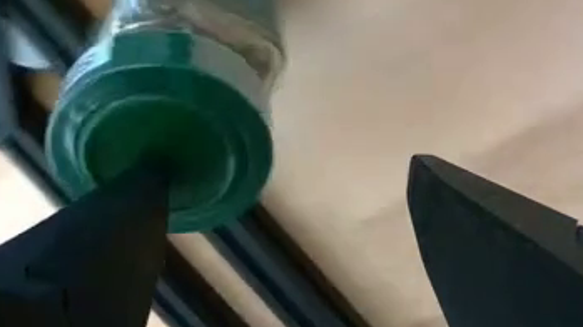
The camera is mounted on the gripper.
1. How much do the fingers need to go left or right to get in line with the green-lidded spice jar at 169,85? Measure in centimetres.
Around 2.0 cm left.
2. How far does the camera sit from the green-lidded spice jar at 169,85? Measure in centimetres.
About 9.7 cm.
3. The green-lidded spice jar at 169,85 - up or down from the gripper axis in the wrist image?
Up, in its own frame.
